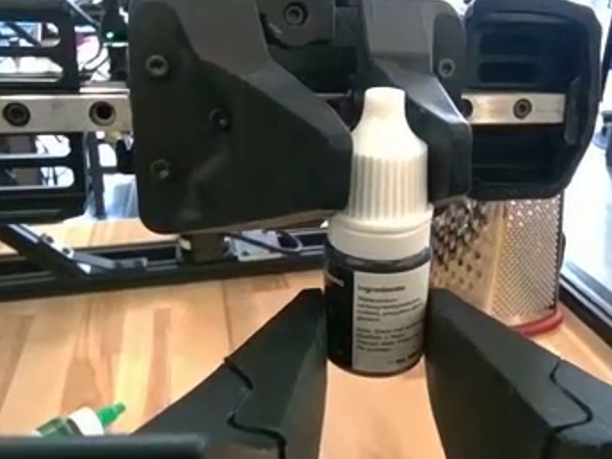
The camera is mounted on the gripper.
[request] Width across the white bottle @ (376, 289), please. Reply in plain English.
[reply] From the image, the width of the white bottle @ (376, 289) is estimated at 1.7cm.
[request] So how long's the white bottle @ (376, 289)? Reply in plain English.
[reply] The overall length of the white bottle @ (376, 289) works out to 4.8cm.
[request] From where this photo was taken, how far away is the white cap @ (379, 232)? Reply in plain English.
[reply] The white cap @ (379, 232) appears at a camera distance of 9.1cm.
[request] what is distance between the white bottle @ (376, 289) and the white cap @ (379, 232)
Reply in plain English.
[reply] The vector from the white bottle @ (376, 289) to the white cap @ (379, 232) has a length of 1.0cm.
